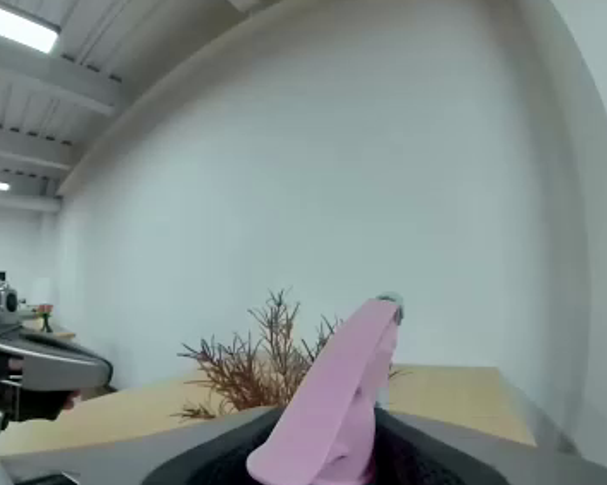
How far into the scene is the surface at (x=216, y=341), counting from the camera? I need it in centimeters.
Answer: About 132.3cm.
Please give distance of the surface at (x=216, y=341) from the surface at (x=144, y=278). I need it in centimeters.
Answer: Somewhere around 86.1cm.
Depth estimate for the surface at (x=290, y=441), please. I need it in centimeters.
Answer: Around 6.2cm.
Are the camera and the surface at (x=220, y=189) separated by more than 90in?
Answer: no
